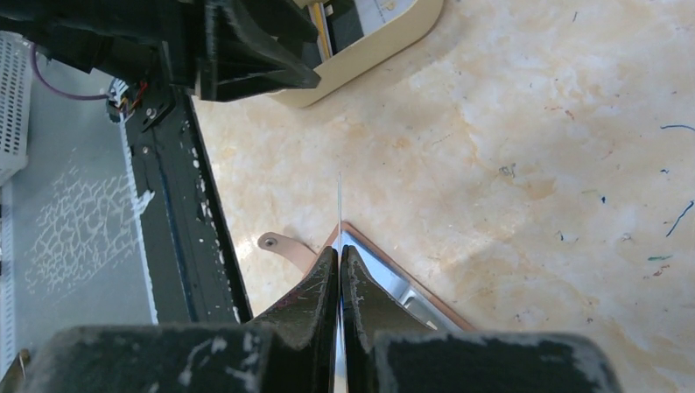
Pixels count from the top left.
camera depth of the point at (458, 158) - 29.2 cm
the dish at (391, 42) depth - 31.6 cm
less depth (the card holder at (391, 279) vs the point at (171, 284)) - the card holder at (391, 279)
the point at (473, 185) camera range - 28.2 cm
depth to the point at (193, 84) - 24.6 cm
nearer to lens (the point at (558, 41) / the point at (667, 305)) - the point at (667, 305)
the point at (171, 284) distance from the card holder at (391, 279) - 27.3 cm
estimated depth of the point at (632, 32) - 24.6 cm
